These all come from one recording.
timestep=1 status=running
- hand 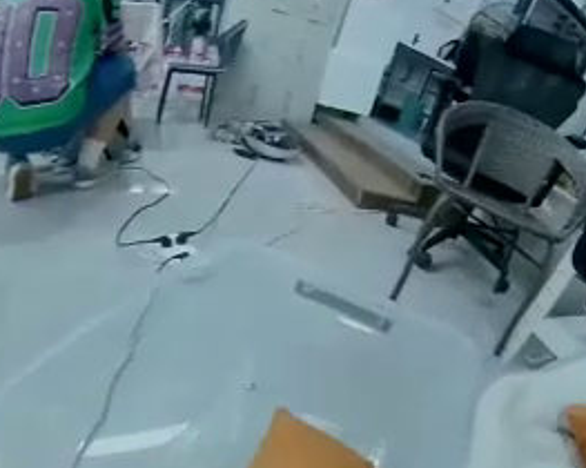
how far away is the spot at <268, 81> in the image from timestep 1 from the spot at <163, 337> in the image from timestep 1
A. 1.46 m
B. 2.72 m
B.
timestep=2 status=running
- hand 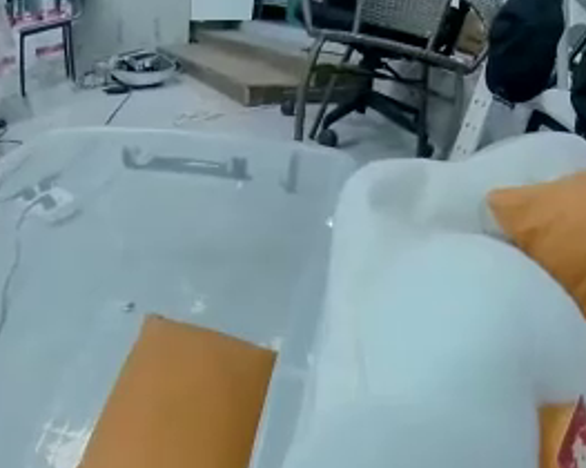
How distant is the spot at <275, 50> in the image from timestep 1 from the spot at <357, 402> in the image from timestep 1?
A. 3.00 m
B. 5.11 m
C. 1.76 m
A.
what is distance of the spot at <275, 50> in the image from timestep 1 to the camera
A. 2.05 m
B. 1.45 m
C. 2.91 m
C.
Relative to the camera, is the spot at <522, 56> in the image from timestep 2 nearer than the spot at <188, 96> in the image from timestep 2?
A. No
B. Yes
B.
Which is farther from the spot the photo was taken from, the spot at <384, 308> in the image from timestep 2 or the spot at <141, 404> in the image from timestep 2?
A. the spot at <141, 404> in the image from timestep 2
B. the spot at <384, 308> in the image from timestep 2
A.
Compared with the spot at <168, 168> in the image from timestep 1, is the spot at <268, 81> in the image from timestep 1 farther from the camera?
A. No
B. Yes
B.
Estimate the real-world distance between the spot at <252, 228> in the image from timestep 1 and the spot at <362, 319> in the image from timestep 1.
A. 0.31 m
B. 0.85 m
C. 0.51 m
B.
